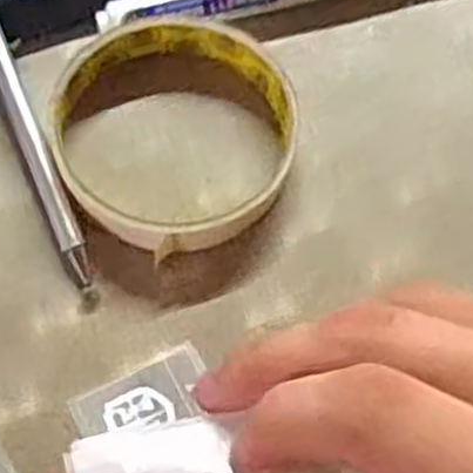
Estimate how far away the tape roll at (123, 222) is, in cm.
31.4
